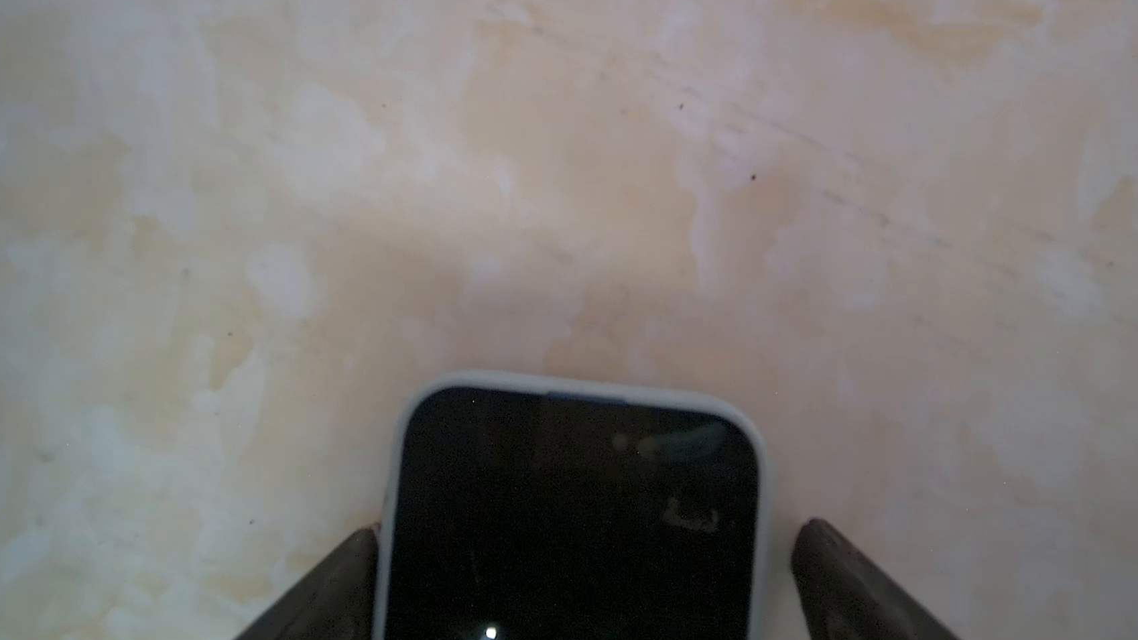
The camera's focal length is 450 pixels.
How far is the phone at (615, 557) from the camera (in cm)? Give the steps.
Real size ~ 7.8 cm
Opposite edges: (381, 538), (763, 569)
Apparent size = sqrt((763 - 381)**2 + (569 - 538)**2) = 383 px
Depth = focal length * real size / apparent size = 450 * 7.8 / 383 = 9.2 cm
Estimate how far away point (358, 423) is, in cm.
10.2
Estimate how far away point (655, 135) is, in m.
0.104
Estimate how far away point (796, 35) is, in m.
0.104
